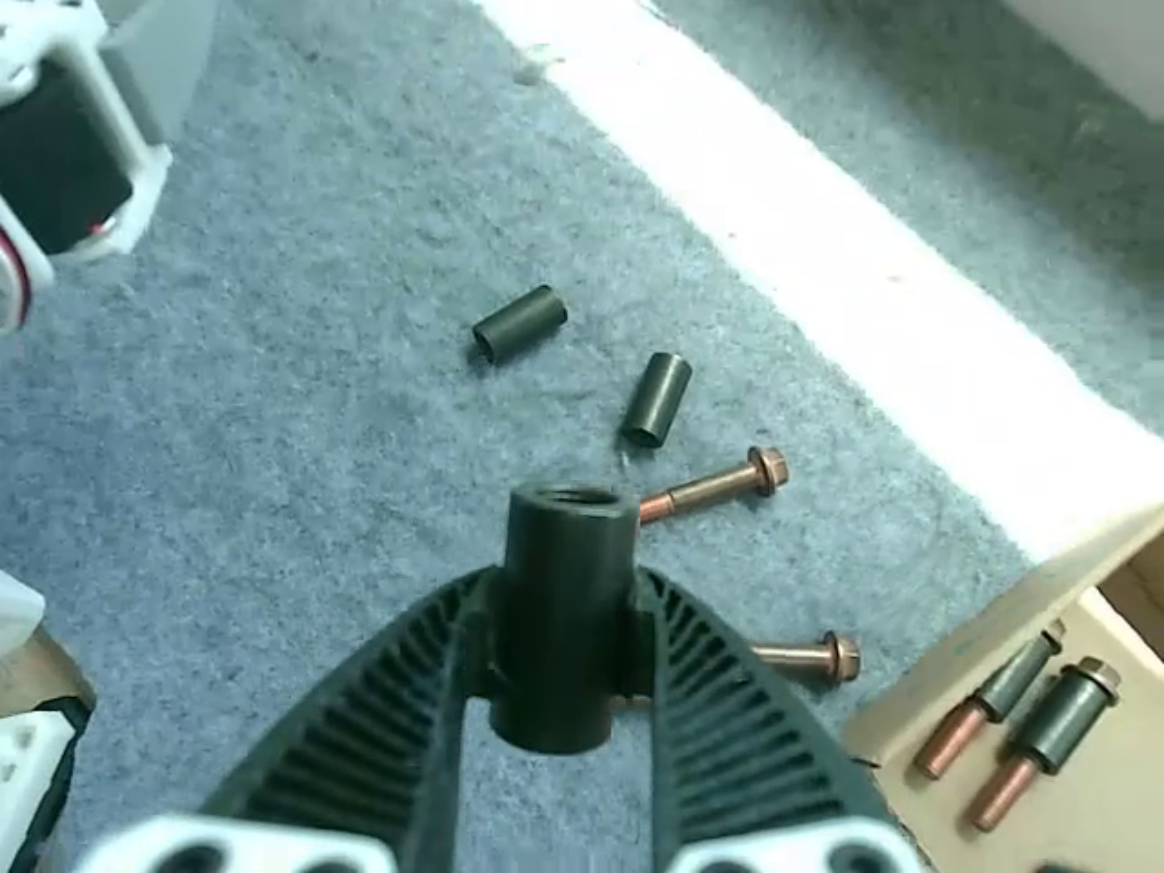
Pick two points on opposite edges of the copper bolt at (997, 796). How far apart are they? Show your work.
Real span ≈ 3.0 cm
Opposite edges: (975, 824), (1029, 758)
Apparent span = √((1029 - 975)² + (824 - 758)²) = 85 px
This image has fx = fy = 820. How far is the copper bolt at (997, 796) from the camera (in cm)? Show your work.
Depth = focal length · real span / apparent span = 820 · 3.0 / 85 = 28.9 cm
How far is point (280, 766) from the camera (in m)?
0.083
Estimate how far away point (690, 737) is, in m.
0.091
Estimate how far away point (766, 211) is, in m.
0.364
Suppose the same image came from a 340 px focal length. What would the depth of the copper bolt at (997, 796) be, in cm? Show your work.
Depth = focal length · real span / apparent span = 340 · 3.0 / 85 = 12.0 cm
